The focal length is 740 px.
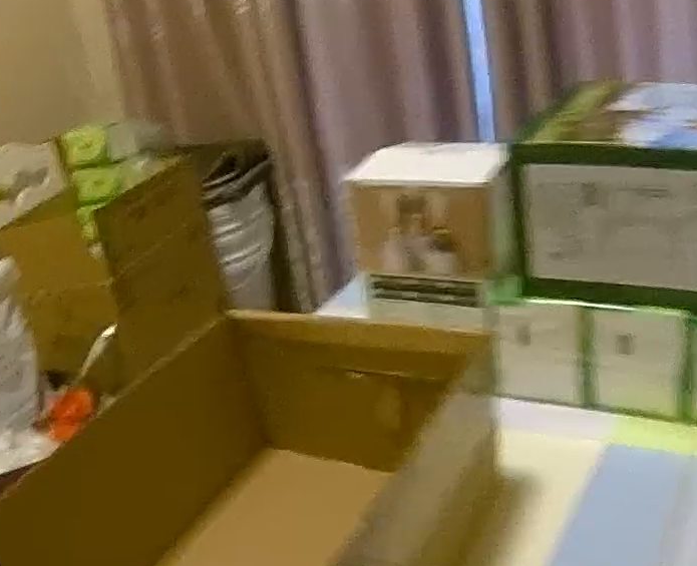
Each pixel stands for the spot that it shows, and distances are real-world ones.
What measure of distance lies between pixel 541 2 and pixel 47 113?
133.0 centimetres

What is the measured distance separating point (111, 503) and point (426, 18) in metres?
1.370

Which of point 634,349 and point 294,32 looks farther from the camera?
point 294,32

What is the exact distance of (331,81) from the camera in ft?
5.702

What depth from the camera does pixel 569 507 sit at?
0.496m

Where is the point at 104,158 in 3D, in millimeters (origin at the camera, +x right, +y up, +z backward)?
(-509, 273, -1522)

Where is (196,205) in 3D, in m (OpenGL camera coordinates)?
(-0.318, 0.167, -1.559)

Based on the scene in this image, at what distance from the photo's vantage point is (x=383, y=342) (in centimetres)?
52.0

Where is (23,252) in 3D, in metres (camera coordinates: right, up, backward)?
(-0.592, 0.071, -1.293)

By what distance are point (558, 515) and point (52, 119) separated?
1.891 meters

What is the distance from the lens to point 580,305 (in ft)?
1.867

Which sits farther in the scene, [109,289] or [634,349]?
[109,289]

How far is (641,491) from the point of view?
49.7cm

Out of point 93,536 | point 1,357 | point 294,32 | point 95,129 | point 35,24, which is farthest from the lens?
point 35,24

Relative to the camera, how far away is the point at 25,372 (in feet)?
4.020

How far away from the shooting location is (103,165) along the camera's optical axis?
1.536m

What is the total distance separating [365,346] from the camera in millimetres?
529

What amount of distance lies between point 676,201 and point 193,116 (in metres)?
1.700

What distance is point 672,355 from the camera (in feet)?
1.790

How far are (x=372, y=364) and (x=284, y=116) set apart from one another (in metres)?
1.330

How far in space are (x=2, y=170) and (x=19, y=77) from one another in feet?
1.558

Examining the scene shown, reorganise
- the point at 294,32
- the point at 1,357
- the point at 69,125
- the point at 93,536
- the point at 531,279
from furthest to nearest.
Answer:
the point at 69,125
the point at 294,32
the point at 1,357
the point at 531,279
the point at 93,536

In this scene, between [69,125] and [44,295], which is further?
[69,125]
